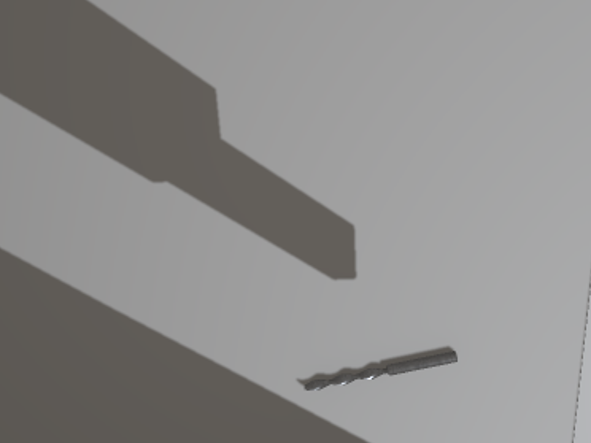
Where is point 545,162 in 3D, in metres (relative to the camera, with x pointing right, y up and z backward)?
(0.074, 0.017, -0.159)

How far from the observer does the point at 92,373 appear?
0.194 meters

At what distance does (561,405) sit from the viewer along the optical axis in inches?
6.79

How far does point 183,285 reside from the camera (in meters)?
0.183

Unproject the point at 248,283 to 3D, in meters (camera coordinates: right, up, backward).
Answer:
(-0.014, -0.020, -0.180)

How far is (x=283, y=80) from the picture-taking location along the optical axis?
16.6 cm

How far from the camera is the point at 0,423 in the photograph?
0.665 feet

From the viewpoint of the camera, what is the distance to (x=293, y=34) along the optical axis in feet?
0.536

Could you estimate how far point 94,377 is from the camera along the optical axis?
7.63 inches

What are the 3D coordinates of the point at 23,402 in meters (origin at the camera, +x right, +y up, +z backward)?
(-0.094, -0.063, -0.200)

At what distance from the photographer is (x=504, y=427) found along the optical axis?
0.580ft

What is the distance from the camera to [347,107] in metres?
0.165
